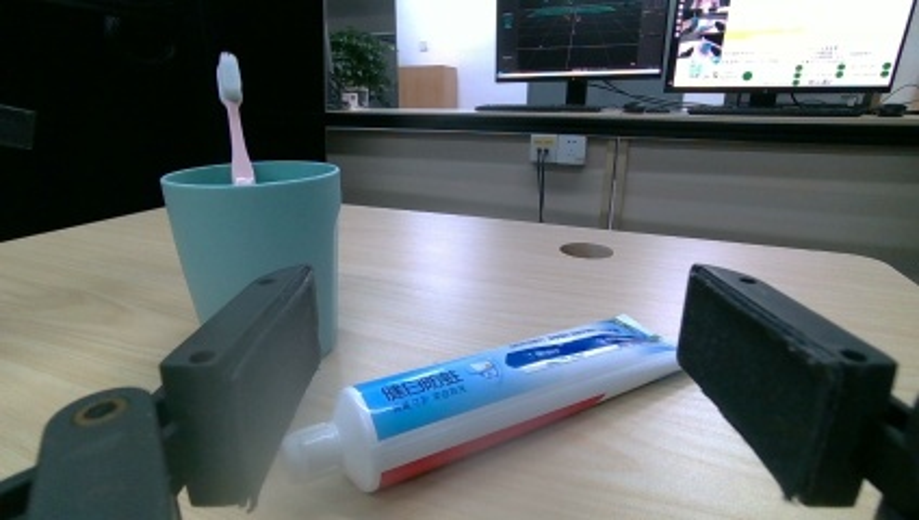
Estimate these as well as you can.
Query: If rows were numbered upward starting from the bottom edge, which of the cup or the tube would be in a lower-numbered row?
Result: the tube
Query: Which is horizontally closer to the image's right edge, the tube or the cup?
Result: the tube
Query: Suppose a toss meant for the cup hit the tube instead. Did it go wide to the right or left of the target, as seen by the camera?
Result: right
